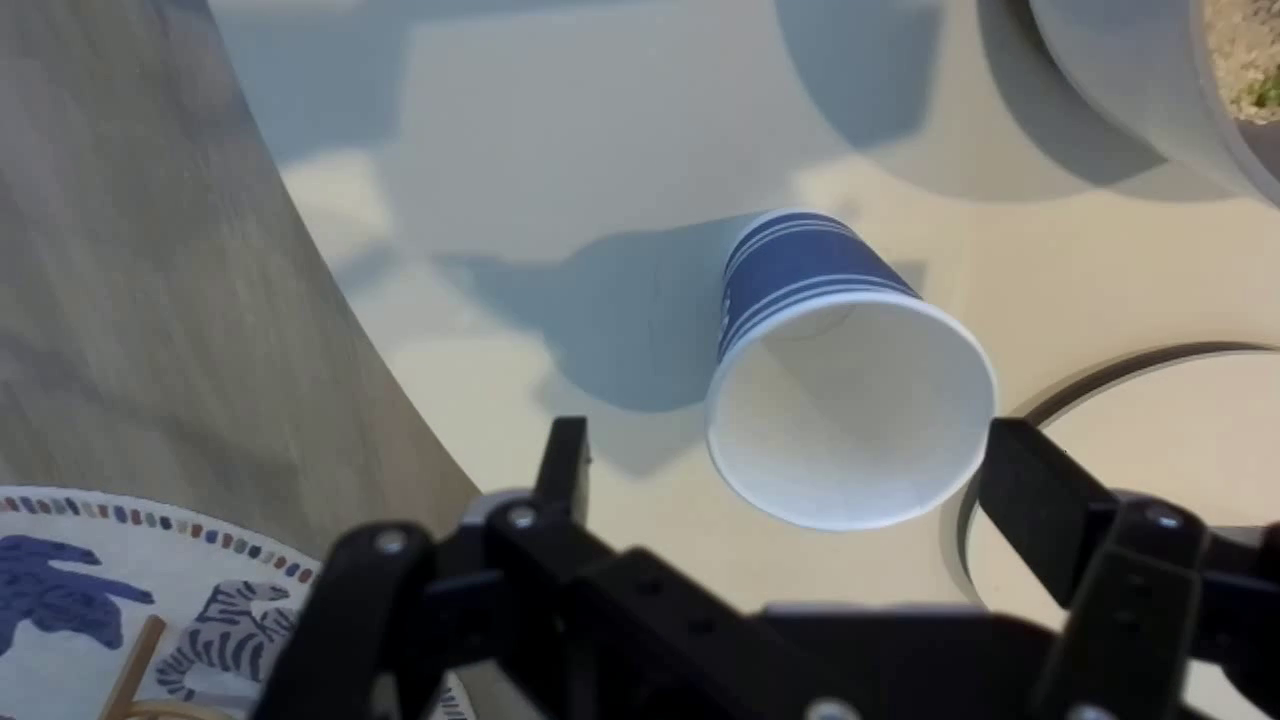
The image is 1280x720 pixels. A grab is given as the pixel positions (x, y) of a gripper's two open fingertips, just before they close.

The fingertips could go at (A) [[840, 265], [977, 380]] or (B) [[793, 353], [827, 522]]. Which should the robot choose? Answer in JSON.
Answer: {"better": "B", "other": "finger_hits_object"}

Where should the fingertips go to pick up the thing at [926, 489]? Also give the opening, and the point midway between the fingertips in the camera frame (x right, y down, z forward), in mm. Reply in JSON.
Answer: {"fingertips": [[694, 432], [864, 233]], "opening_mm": 88, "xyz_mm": [41, -7, 240]}

